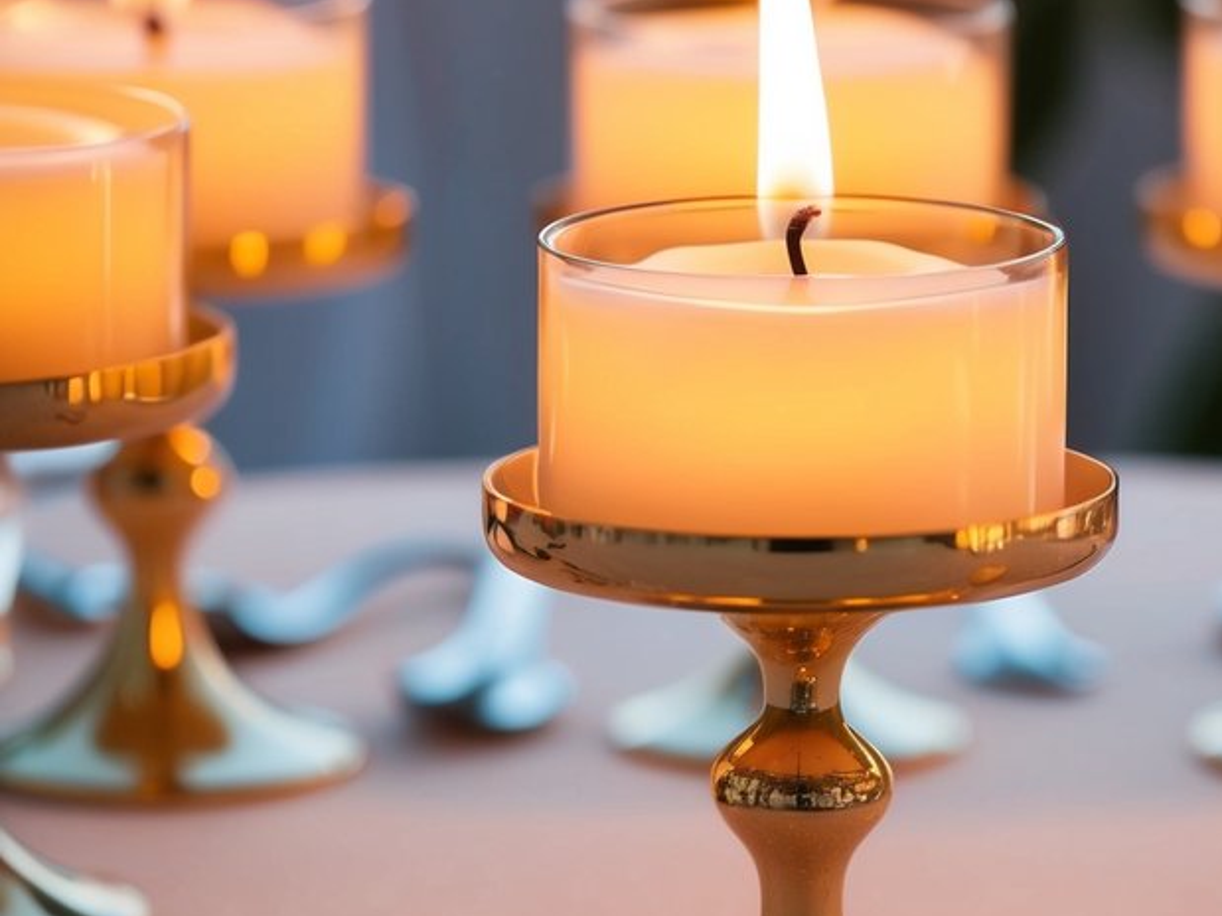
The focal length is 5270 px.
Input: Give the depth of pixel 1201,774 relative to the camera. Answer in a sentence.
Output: I'd say 81.8 cm.
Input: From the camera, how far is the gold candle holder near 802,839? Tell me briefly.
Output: Roughly 68.0 cm.
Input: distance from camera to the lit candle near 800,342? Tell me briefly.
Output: Somewhere near 64.5 cm.
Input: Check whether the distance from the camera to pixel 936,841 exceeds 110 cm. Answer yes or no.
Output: no
